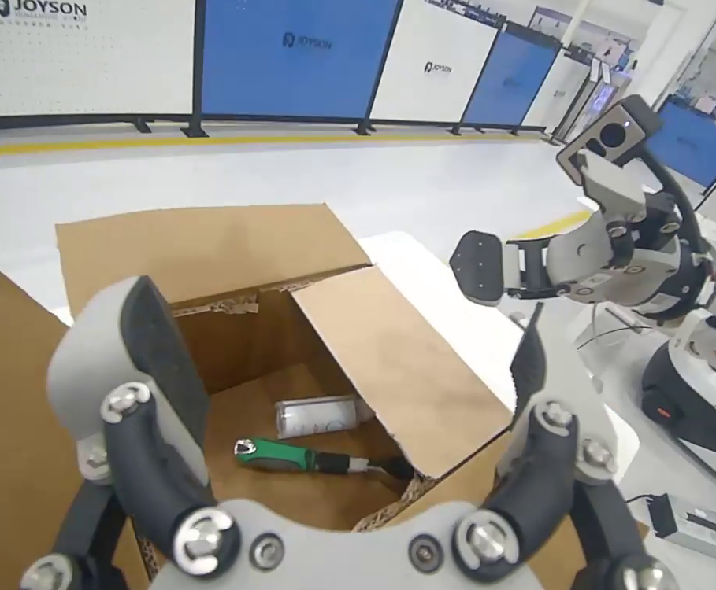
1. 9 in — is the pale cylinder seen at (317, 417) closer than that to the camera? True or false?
False.
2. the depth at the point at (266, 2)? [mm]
2085 mm.
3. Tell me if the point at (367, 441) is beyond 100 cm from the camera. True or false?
False.
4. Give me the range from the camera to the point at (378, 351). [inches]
14.3 in.
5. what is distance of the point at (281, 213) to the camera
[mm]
455 mm.
